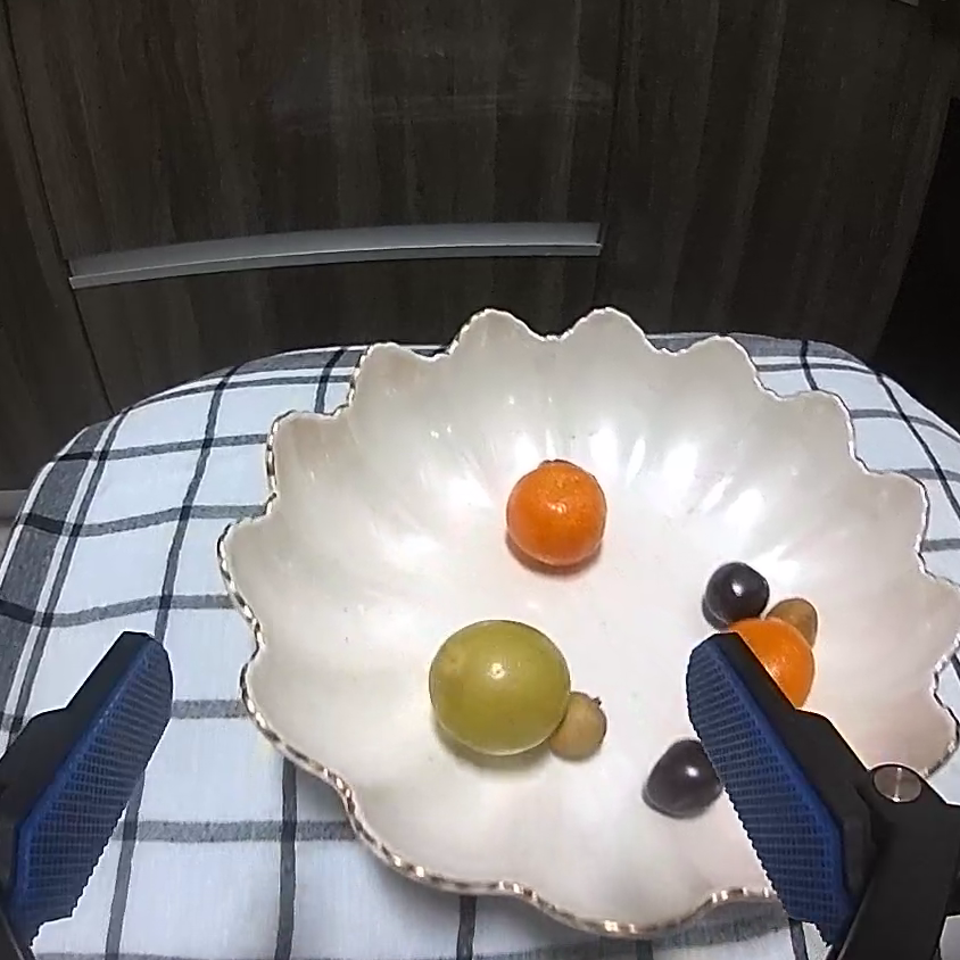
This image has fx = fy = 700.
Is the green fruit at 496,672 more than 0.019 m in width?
yes
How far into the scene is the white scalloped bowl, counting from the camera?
roughly 0.304 m
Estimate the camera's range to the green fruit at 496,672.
roughly 0.221 m
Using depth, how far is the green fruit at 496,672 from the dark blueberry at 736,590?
roughly 0.117 m
